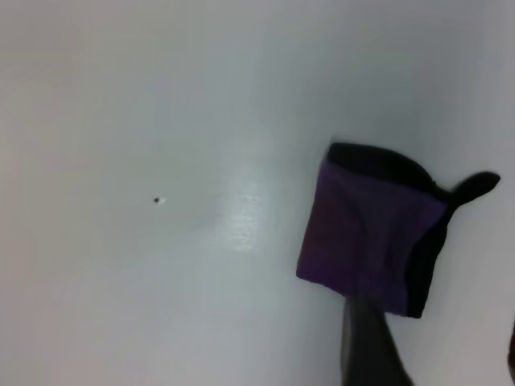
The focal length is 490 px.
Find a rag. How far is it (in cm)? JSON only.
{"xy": [365, 240], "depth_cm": 38.5}
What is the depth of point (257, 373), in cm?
42.2
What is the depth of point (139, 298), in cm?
41.5
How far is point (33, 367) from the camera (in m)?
0.432
